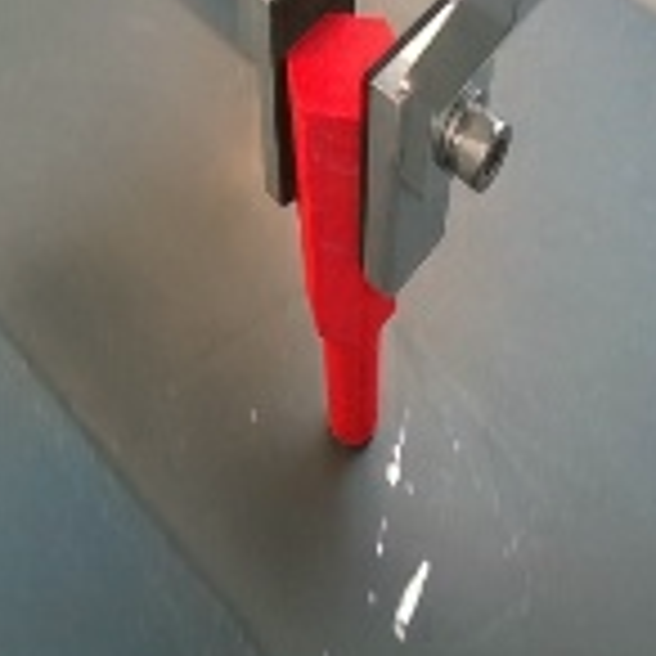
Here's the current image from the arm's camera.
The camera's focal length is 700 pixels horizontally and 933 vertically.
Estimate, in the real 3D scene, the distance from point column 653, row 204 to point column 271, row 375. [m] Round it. roughly 0.14 m
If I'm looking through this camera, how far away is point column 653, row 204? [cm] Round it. roughly 25 cm
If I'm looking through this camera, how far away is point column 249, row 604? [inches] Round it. roughly 7 in
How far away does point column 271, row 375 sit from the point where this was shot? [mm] roughly 218 mm
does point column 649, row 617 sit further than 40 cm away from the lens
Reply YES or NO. NO
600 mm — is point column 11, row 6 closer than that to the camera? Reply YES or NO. YES
